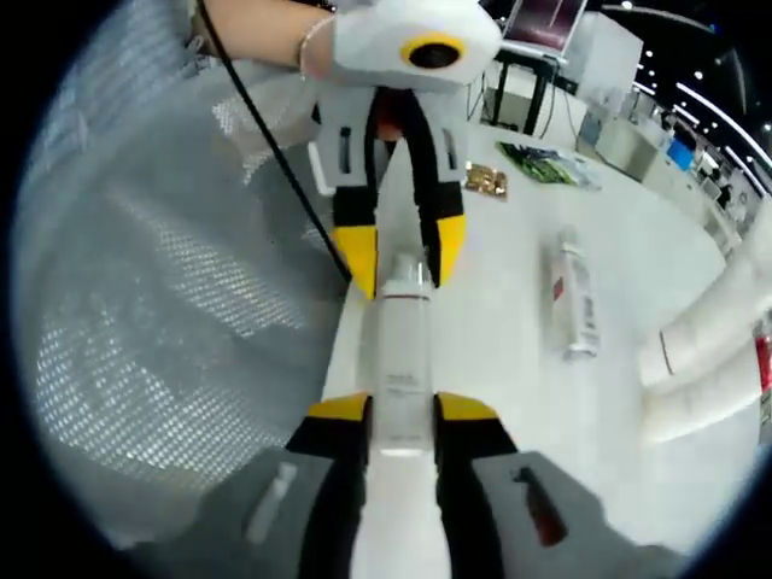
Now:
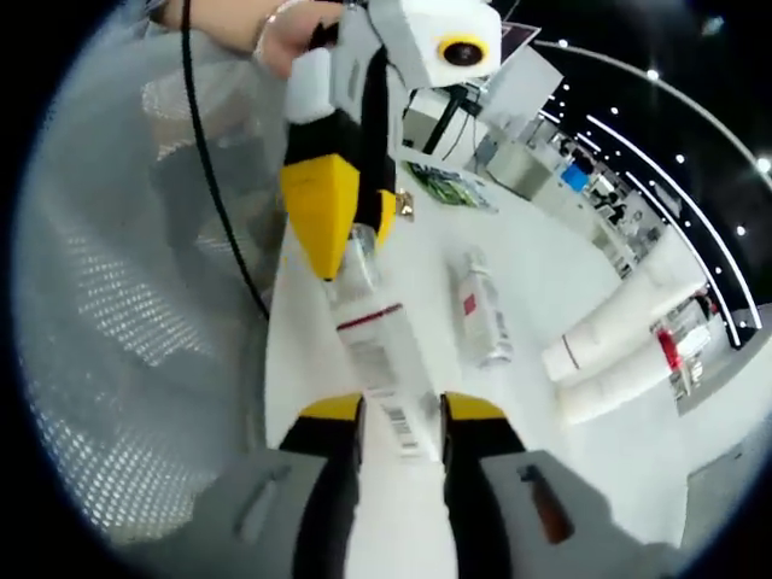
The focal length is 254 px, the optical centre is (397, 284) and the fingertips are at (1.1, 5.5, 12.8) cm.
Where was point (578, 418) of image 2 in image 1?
[664, 435]
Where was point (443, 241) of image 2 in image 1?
[537, 220]
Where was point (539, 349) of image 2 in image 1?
[634, 345]
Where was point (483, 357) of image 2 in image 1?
[565, 348]
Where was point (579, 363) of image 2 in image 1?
[673, 367]
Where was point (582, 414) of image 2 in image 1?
[668, 430]
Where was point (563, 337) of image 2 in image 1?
[661, 333]
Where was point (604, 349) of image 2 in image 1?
[700, 352]
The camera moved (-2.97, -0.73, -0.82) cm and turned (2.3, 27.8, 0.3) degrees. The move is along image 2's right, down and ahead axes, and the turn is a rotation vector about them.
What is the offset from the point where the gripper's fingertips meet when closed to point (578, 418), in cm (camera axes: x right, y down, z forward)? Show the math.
Match in image 1: (664, 435)
Lens distortion: too large to triangulate
Depth by eye ≈ 17.3 cm
Right of the camera ≈ 17.6 cm
Down from the camera ≈ 13.1 cm
Offset = (right, down, depth) − fingertips = (17.6, 13.1, 17.3) − (1.1, 5.5, 12.8) = (16.5, 7.6, 4.5) cm
Between the fingers? no
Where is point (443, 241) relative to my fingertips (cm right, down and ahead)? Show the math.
Match in image 1: (537, 220)
Lens distortion: too large to triangulate
Depth by eye ≈ 28.0 cm
Right of the camera = (x − centre x) × depth ÷ focal length = (443 − 397) × 28.0 ÷ 254 = 5.1 cm
Down from the camera = (y − centre y) × depth ÷ focal length = (241 − 284) × 28.0 ÷ 254 = -4.7 cm
Offset = (right, down, depth) − fingertips = (5.1, -4.7, 28.0) − (1.1, 5.5, 12.8) = (4.0, -10.2, 15.2) cm
Between the fingers? no
